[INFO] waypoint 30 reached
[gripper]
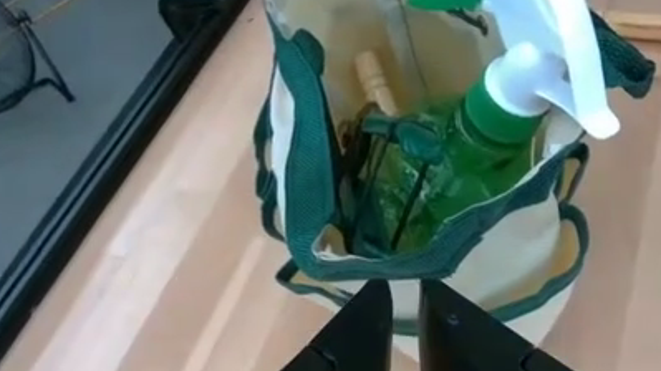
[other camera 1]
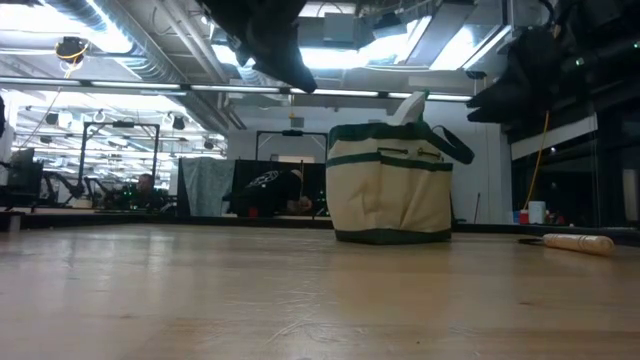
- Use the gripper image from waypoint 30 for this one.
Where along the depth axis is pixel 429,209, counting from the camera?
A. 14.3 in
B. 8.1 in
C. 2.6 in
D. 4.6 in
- B
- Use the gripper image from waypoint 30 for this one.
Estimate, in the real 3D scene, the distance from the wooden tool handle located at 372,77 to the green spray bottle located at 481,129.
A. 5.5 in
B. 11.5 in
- A
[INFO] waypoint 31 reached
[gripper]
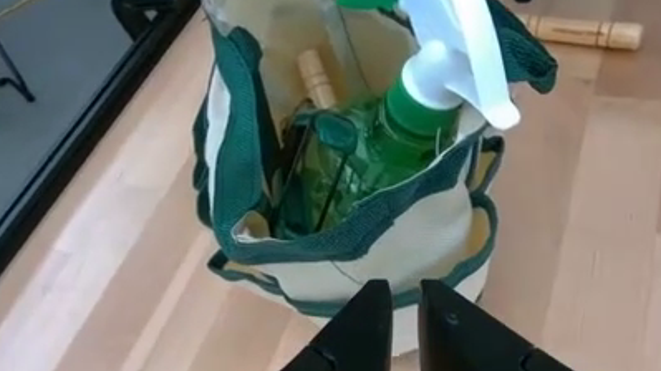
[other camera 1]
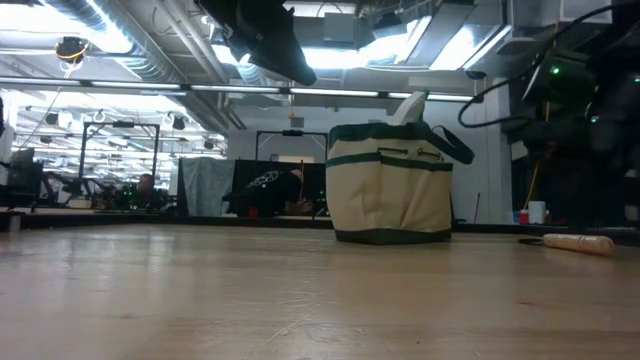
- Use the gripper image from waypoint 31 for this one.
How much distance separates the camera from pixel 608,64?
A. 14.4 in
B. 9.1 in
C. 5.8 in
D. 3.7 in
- A
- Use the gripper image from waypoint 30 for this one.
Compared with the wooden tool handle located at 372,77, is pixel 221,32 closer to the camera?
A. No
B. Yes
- A
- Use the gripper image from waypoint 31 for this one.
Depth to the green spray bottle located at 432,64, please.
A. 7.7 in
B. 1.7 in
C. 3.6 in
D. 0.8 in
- A
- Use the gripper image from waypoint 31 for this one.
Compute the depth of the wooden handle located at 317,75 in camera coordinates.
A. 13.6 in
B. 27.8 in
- A
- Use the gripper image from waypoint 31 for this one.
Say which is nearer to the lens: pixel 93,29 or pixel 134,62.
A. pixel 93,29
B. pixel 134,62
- B
